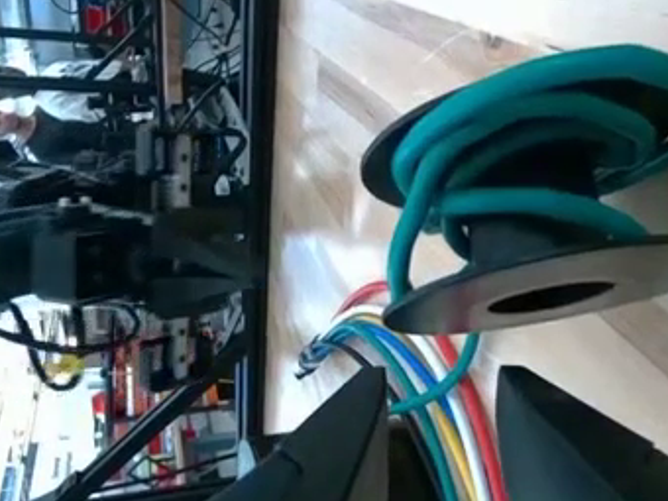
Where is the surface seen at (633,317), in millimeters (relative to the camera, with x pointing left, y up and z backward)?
(-73, -16, -148)

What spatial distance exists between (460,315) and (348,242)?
255 mm

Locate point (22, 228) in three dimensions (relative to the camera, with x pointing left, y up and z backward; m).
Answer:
(0.201, 0.013, -0.432)

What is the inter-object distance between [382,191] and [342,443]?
0.073 m

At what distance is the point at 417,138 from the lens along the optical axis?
11.2 cm

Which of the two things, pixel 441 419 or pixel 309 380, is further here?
pixel 309 380

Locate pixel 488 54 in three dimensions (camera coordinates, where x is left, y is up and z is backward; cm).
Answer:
(-5.2, 6.6, -21.3)

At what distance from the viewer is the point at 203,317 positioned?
0.487 m

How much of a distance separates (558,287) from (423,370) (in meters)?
0.148

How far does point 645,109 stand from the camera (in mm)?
110

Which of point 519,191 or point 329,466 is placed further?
point 519,191

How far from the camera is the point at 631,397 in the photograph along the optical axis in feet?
0.490

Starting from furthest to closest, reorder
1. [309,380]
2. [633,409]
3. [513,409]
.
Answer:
[309,380] → [633,409] → [513,409]

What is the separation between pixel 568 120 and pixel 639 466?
0.208ft

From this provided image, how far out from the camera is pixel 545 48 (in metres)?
0.181

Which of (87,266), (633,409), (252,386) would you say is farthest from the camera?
(252,386)

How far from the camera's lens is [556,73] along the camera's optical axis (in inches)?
3.87

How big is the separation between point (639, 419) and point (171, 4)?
1991 millimetres

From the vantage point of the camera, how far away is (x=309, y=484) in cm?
6.2

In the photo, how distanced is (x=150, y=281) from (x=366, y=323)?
178 millimetres

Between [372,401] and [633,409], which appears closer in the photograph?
[372,401]

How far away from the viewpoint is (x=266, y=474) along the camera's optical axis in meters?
0.064

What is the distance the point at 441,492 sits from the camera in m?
0.258
